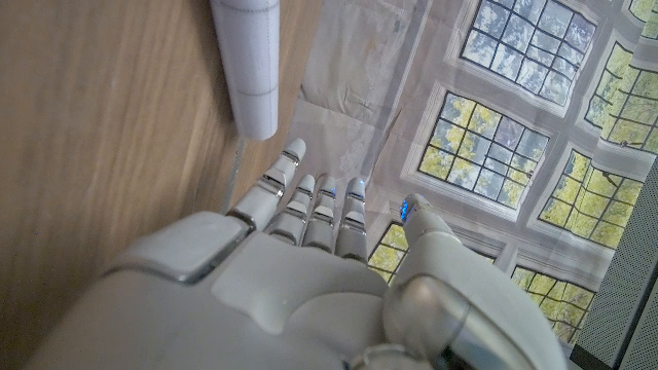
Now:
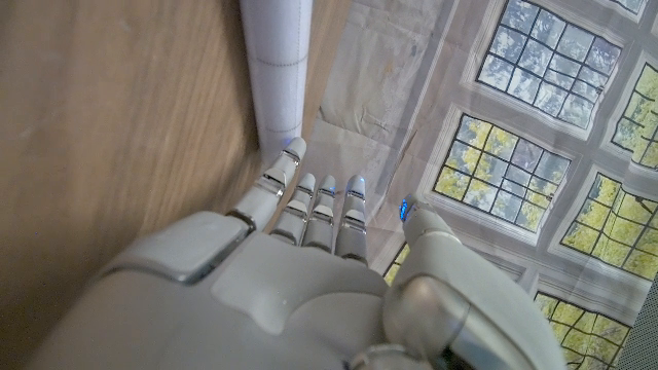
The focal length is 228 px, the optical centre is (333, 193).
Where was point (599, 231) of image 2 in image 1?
[571, 205]
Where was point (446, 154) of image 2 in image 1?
[431, 133]
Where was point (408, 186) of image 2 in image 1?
[393, 166]
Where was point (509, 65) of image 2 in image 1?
[493, 40]
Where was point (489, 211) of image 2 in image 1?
[472, 189]
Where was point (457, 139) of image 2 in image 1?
[441, 117]
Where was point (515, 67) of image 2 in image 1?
[498, 43]
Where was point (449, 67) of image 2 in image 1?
[433, 43]
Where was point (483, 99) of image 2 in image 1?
[467, 76]
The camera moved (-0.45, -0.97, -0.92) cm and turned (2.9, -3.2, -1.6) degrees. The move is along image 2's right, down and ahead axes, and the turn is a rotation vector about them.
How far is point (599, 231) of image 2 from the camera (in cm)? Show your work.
Same point in image 1: (571, 205)
Lens distortion: small
With the camera's turn undone = (571, 205) rotated by (-2.9, 3.2, 1.6) degrees = (600, 225)
Parallax in y = 225 − 231 = -6 px, too small to triangulate
Estimated depth ≈ 52.8 cm
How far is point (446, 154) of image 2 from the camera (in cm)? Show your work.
Same point in image 1: (431, 133)
Lens distortion: small
With the camera's turn undone = (431, 133) rotated by (-2.9, 3.2, 1.6) degrees = (447, 147)
Parallax in y = 147 − 154 = -7 px, too small to triangulate
Estimated depth ≈ 48.7 cm
